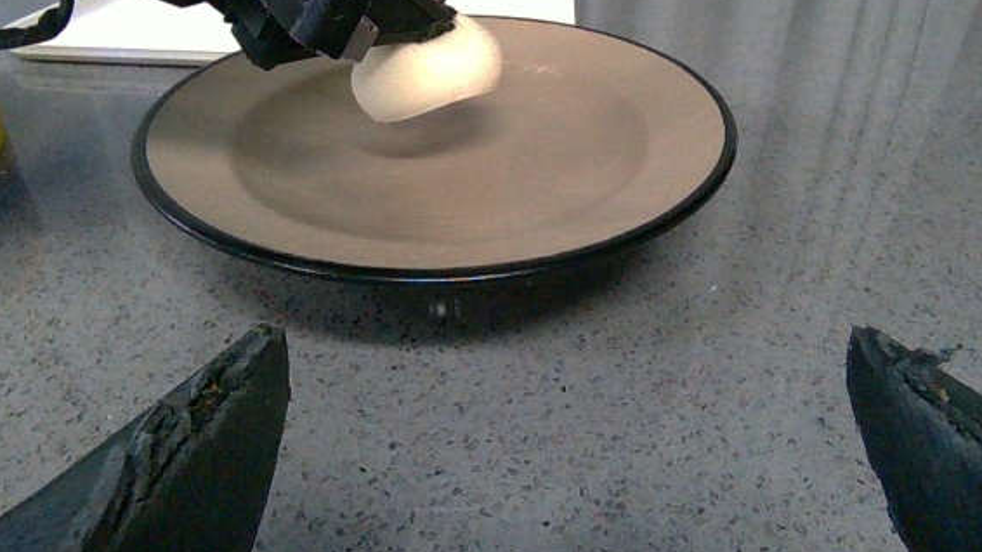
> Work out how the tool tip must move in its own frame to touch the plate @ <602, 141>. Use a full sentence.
Shift 3.7 centimetres to the right, 5.9 centimetres down and 19.1 centimetres forward.
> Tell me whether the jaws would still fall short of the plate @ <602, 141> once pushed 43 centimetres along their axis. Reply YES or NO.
NO
